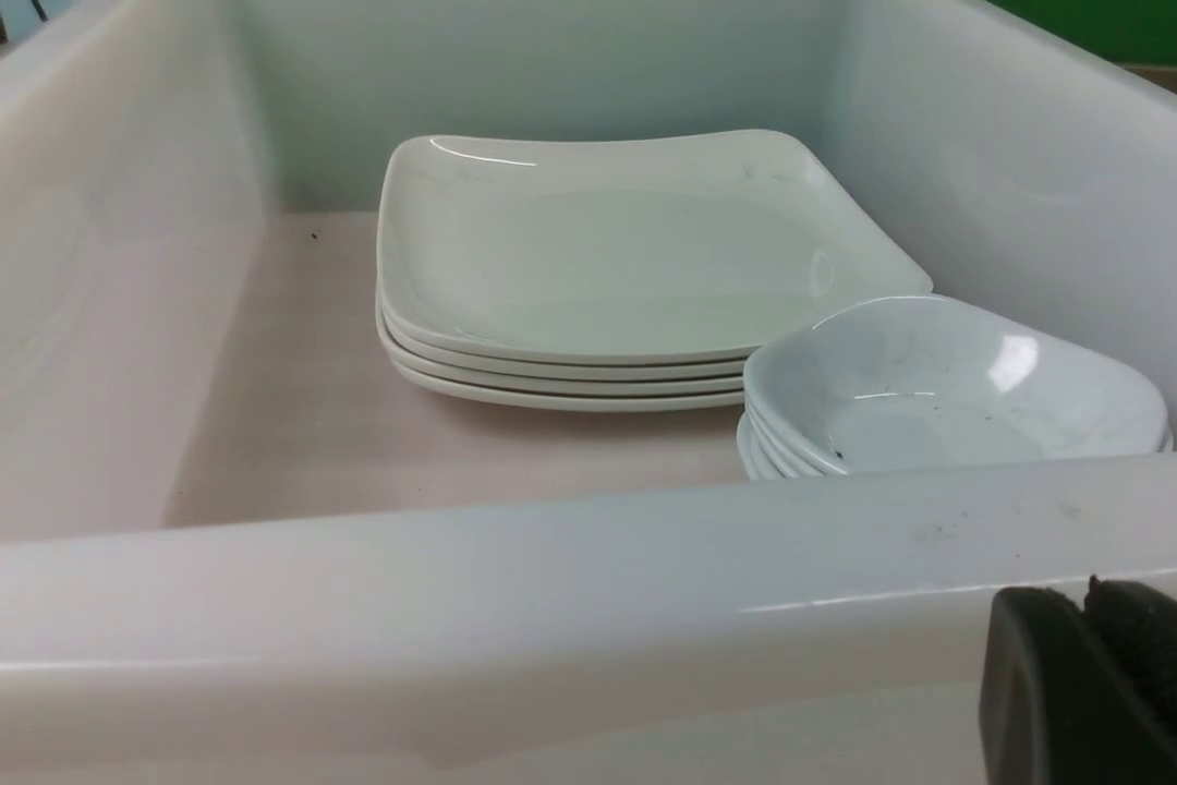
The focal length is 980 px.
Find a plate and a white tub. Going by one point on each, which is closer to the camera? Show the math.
Plate: pixel (651, 252), depth ≈ 51.1 cm
White tub: pixel (710, 633), depth ≈ 12.9 cm
Compare the depths: 12.9 < 51.1
Closer to the camera: white tub
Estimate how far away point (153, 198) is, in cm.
38.2
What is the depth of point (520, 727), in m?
0.132
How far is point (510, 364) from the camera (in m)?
0.377
